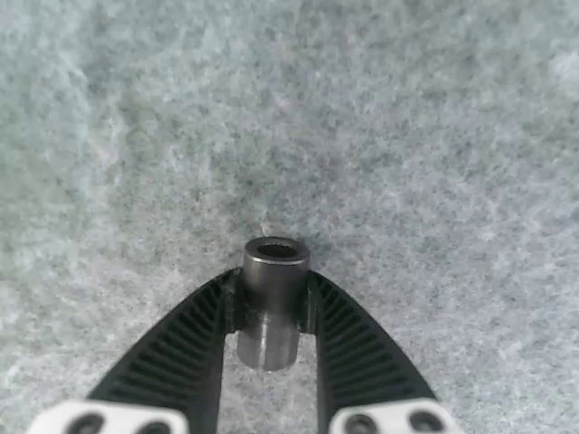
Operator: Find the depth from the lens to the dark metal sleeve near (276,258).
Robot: 10.5 centimeters
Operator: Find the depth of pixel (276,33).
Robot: 10.0 centimeters
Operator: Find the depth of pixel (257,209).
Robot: 11.6 centimeters
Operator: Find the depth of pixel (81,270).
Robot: 12.4 centimeters
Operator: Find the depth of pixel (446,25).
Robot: 9.9 centimeters
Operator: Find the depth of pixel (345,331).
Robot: 9.8 centimeters
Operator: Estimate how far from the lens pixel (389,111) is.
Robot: 10.6 centimeters
